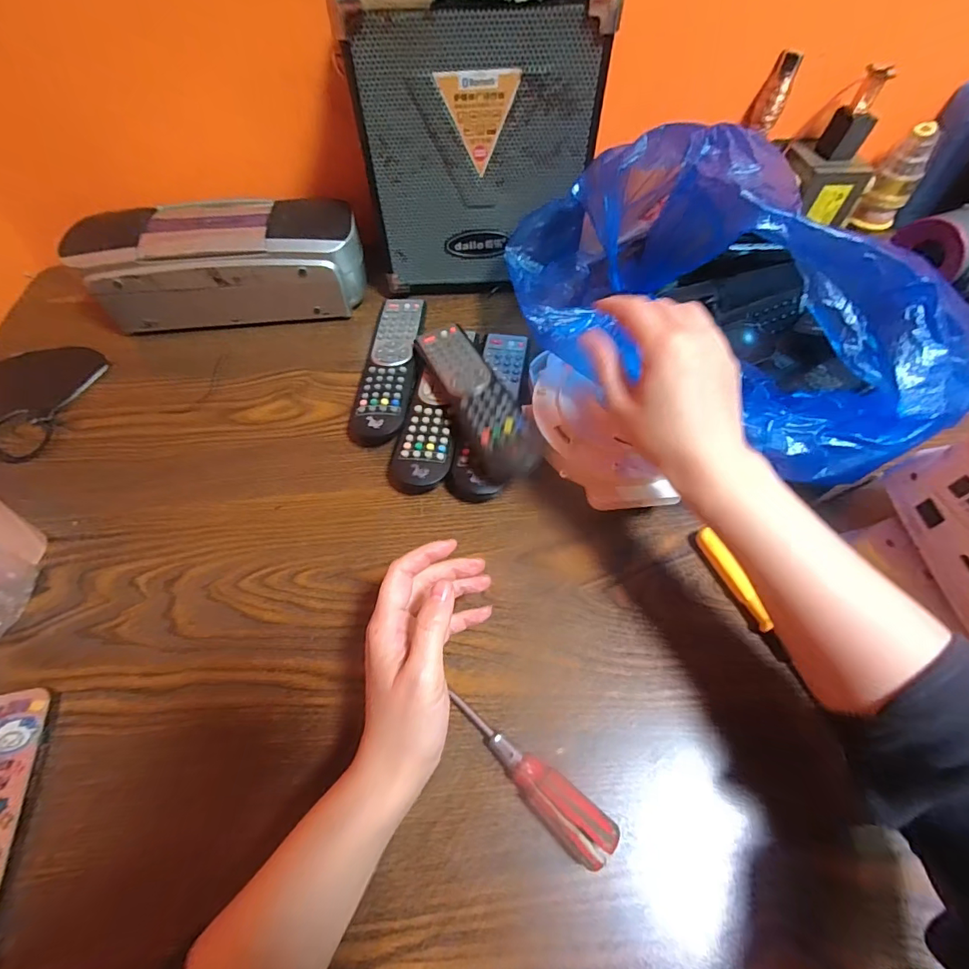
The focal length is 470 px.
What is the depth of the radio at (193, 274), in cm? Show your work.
Edge pixels: (61, 262), (359, 241)
Real size across the line of sight ≈ 32.4 cm
Size in pixels = √((359 - 61)² + (262 - 241)²) = 299 px
Distance from the camera = focal length · real size / size in pixels = 470 · 32.4 / 299 = 50.9 cm
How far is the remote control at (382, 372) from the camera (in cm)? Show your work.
Edge pixels: (411, 298), (368, 447)
Real size across the line of sight ≈ 15.5 cm
Size in pixels = √((411 - 368)² + (447 - 298)²) = 155 px
Distance from the camera = focal length · real size / size in pixels = 470 · 15.5 / 155 = 47.0 cm
